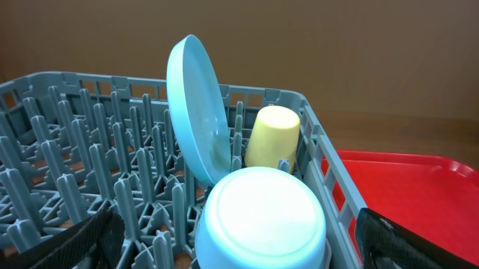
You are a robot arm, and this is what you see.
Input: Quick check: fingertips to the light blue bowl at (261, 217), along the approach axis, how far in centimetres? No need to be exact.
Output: 7 centimeters
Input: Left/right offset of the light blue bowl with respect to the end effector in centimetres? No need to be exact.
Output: Right by 2 centimeters
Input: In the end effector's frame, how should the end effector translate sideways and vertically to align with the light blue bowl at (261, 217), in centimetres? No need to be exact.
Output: Right by 2 centimeters, down by 7 centimeters
